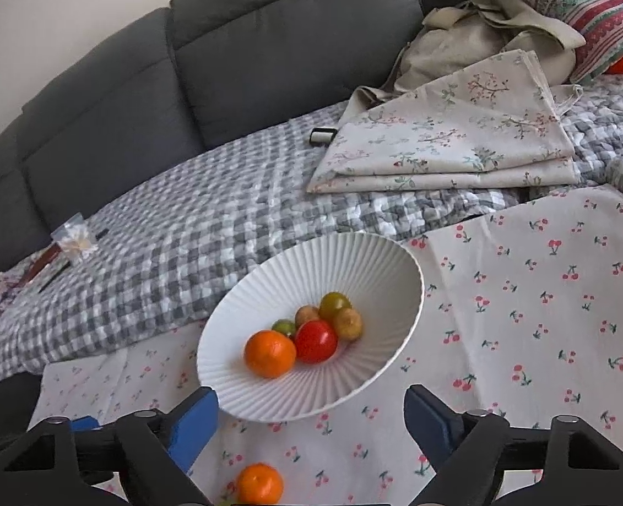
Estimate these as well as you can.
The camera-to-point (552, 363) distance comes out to 25 centimeters.
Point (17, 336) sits 59 centimeters from the camera.
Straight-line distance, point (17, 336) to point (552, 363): 78 centimeters.
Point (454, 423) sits 10 centimeters from the camera.
